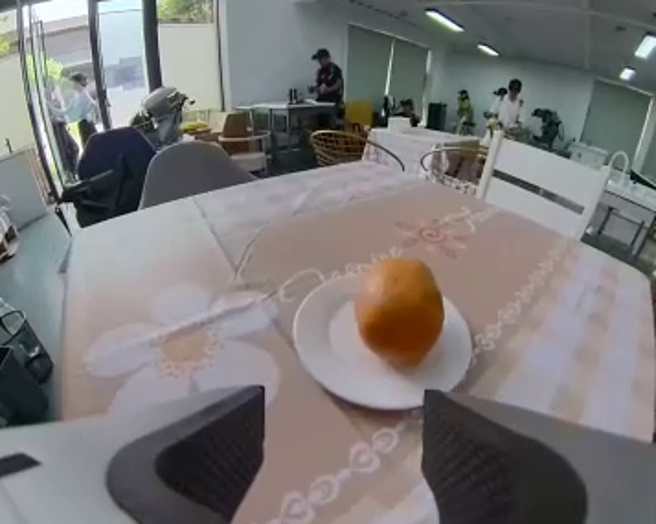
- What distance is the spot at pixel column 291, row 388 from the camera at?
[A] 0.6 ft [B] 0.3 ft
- [A] 0.6 ft
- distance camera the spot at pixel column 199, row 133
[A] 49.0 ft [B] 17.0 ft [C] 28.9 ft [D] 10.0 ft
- [D] 10.0 ft
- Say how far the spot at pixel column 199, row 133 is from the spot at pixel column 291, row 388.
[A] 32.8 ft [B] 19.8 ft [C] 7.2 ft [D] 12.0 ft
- [D] 12.0 ft
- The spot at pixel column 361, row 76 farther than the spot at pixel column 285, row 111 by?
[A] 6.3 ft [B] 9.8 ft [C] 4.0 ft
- [A] 6.3 ft
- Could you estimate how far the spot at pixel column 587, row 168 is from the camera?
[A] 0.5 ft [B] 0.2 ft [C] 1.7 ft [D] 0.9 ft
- [C] 1.7 ft
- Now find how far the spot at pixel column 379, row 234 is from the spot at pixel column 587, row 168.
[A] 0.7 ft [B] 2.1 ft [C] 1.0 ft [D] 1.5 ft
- [B] 2.1 ft
